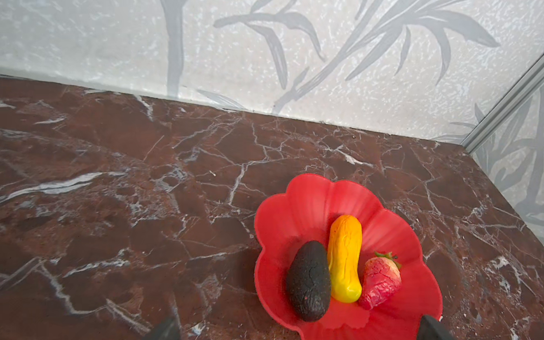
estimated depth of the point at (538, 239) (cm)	61.3
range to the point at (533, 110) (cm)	64.2
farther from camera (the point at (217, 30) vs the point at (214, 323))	point at (217, 30)
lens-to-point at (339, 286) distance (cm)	32.3
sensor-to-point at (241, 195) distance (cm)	42.0
